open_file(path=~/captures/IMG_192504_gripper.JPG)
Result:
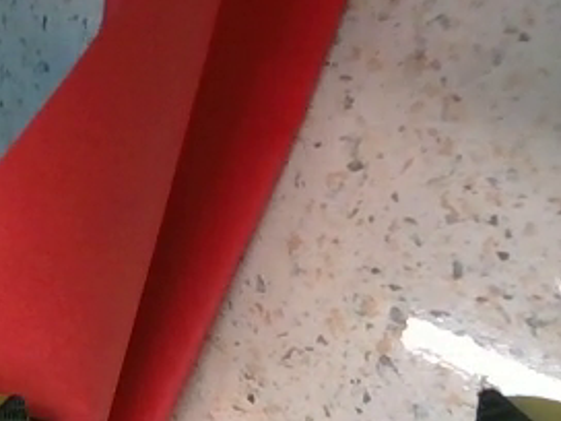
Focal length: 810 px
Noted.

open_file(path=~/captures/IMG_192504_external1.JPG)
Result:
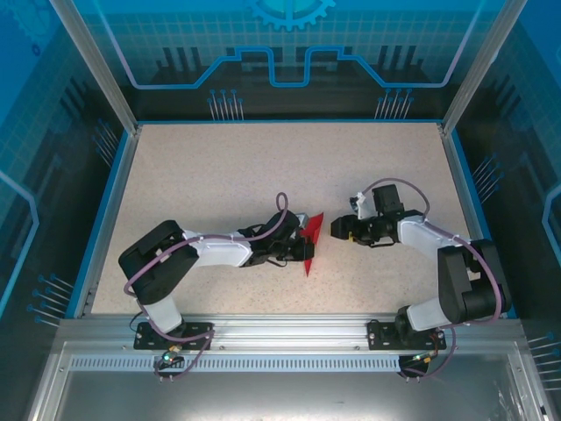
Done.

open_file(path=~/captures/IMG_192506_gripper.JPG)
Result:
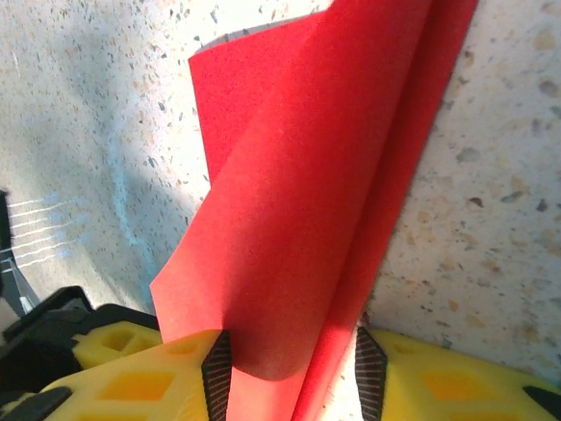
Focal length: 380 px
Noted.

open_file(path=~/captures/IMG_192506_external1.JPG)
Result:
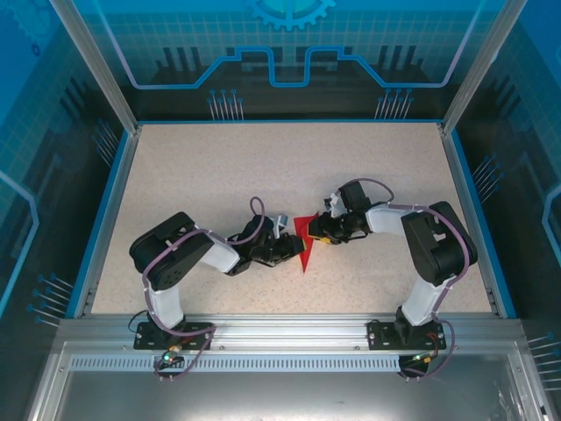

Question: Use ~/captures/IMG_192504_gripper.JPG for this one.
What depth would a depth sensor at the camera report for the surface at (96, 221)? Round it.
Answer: about 13 centimeters

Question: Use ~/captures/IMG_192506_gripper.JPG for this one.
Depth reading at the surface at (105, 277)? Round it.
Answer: about 25 centimeters

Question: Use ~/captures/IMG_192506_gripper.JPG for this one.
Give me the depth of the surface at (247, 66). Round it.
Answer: about 9 centimeters

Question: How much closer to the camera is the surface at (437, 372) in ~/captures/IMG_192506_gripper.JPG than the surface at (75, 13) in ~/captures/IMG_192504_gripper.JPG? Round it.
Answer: 13 centimeters

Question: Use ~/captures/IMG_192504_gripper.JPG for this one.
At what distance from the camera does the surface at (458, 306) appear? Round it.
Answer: about 14 centimeters

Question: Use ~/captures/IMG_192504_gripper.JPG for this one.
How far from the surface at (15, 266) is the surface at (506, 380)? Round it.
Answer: about 8 centimeters

